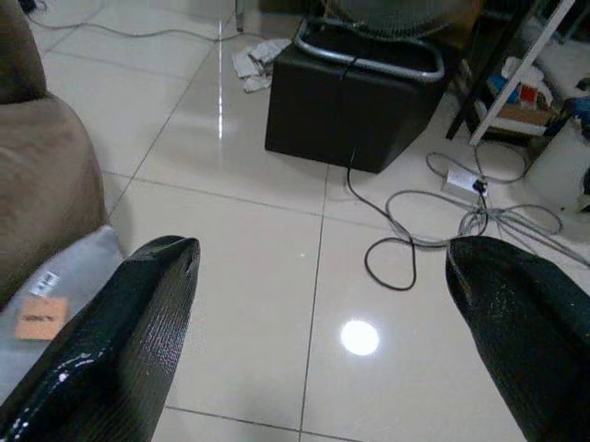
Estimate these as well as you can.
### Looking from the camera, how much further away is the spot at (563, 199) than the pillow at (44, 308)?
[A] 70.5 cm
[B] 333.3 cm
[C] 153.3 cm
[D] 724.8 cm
A

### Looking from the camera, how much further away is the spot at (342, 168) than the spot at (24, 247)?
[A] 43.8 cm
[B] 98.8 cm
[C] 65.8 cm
C

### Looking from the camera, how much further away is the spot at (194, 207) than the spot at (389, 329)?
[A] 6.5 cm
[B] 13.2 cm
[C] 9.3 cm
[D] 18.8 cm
B

